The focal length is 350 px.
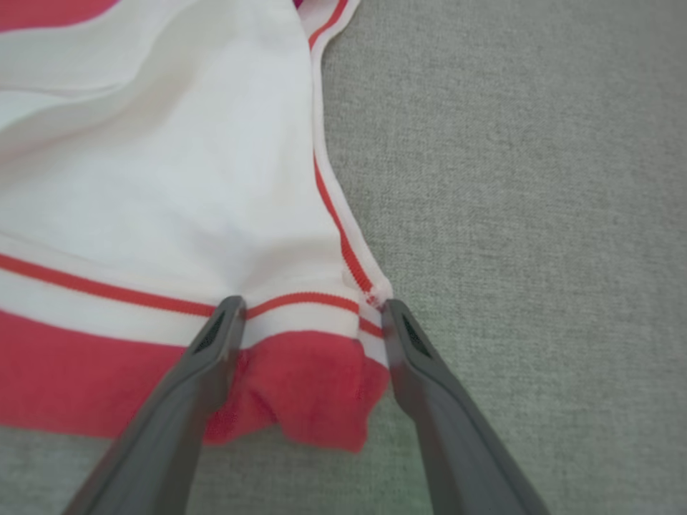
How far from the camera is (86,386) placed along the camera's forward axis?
3.23 inches

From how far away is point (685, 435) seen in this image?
4.29 inches

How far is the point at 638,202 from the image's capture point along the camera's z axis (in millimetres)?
137

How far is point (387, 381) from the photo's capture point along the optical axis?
9.7 cm

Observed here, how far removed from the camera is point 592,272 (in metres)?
0.12

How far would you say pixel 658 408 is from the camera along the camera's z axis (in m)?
0.11

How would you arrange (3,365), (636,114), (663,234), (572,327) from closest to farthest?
1. (3,365)
2. (572,327)
3. (663,234)
4. (636,114)

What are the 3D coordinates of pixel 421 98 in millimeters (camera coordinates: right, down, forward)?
(29, -59, 134)

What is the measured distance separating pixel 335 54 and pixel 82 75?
0.09 metres

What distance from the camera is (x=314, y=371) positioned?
84mm

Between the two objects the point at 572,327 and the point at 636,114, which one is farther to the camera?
the point at 636,114

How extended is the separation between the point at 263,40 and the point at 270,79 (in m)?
0.02

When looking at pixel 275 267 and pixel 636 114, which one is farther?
pixel 636 114

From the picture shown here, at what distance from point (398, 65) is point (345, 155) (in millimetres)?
49

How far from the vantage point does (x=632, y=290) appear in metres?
0.12

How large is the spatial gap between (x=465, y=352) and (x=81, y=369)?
4.05 inches

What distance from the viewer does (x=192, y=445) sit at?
6.7 centimetres

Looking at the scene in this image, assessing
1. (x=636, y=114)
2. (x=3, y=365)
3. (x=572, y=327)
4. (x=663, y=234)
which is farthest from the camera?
(x=636, y=114)

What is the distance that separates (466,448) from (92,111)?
13.1 centimetres

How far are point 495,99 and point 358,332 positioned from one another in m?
0.11

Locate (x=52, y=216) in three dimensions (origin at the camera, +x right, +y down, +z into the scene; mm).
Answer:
(-81, -12, 91)

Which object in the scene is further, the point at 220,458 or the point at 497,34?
the point at 497,34

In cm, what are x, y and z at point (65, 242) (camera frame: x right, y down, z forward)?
(-7.6, -0.4, 9.0)
